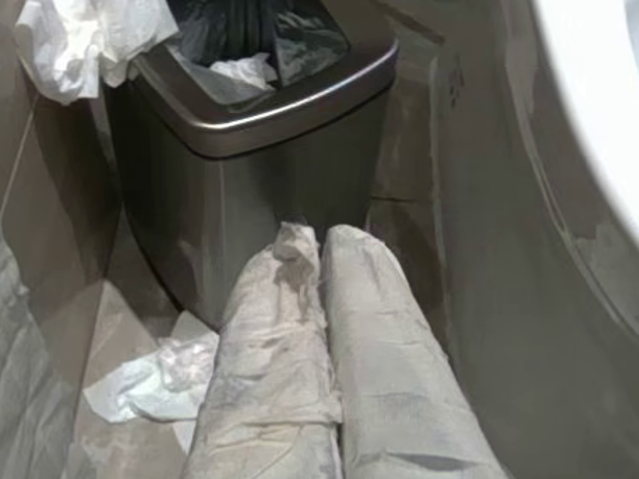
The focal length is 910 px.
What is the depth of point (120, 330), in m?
0.84
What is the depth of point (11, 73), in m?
0.57
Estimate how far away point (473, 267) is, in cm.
72.6
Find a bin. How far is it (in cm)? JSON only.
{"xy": [244, 159], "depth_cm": 60.4}
